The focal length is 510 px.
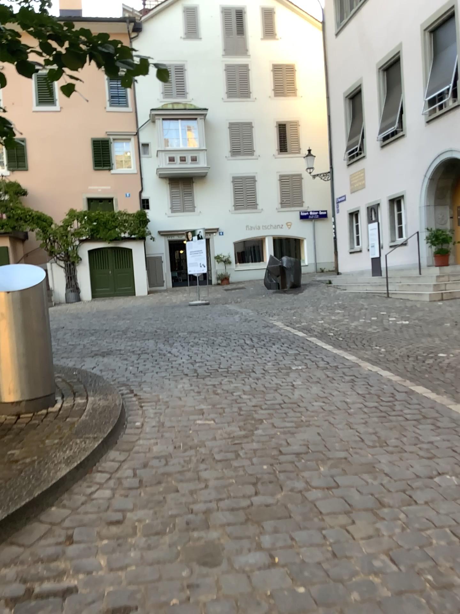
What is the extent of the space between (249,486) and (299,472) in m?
0.36

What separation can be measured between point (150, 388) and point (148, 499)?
2.14 m

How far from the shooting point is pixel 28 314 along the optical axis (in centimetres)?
403

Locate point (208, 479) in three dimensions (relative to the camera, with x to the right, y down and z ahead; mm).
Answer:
(-118, 1032, 2918)

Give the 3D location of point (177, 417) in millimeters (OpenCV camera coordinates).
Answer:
(-410, 927, 4020)

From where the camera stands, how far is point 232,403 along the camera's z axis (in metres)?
4.39

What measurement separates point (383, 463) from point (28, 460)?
2.16 m

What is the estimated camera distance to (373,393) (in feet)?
15.4

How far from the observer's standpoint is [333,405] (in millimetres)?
4316

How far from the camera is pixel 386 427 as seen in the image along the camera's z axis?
379cm

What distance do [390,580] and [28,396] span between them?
301 cm

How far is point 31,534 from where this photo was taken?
2.32m

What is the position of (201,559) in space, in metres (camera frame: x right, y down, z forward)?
(-0.12, 1.10, 2.15)

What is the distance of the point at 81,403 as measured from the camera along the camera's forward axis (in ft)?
13.7

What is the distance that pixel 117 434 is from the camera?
3.58 metres

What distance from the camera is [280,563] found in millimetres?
2117

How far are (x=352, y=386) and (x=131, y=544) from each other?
10.3 ft
